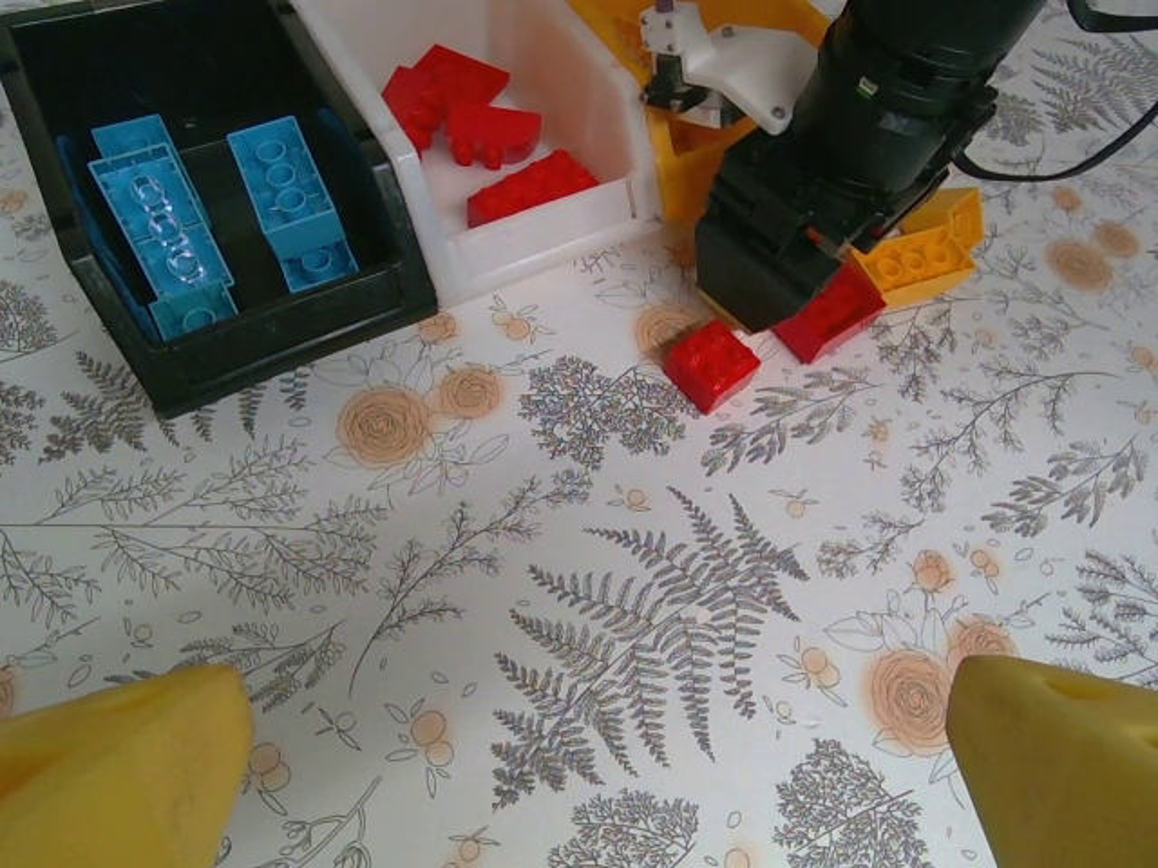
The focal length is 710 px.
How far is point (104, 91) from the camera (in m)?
0.327
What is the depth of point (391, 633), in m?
0.274
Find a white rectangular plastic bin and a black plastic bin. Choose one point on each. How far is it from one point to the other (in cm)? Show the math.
White rectangular plastic bin: pixel (569, 80), depth ~ 35.1 cm
Black plastic bin: pixel (219, 67), depth ~ 34.4 cm
Offset in the image plane ~ 17.2 cm
Depth offset = 35.1 - 34.4 = 0.7 cm
Total distance = sqrt(offset in the image plane**2 + depth offset**2) = sqrt(17.2**2 + 0.7**2) = 17.2 cm
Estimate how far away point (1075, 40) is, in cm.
52.6
